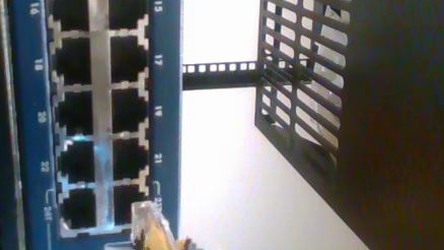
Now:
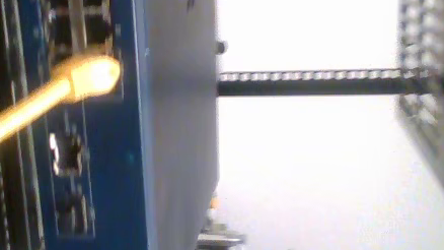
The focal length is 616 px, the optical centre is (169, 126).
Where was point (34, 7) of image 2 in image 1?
[46, 135]
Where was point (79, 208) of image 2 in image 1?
out of view
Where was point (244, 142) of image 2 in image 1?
hidden
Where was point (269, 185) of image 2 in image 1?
hidden
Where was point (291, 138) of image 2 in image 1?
hidden
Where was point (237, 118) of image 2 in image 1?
hidden
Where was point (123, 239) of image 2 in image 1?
out of view
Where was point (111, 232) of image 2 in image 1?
out of view
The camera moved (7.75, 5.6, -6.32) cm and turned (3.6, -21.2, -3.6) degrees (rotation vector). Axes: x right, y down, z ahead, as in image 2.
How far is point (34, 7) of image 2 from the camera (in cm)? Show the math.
Match in image 1: (46, 135)
Lens distortion: small
With the camera's turn undone = (46, 135) rotated by (-3.6, 21.2, 3.6) degrees = (275, 174)
Shift in x = 275 - 34 = 241 px
Pixels from centre = 275 - 169 = 106 px
Depth = (focal length × move right - pixels from centre × move ahead) / shift = (616 × 7.75 - 106 × (-6.32)) / 241 = (4774 - (-669.92)) / 241 = 5443.92 / 241 = 22.6 cm
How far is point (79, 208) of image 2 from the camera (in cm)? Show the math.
Match in image 1: out of view, so can't triangulate
Depth by eye ≈ 24.5 cm
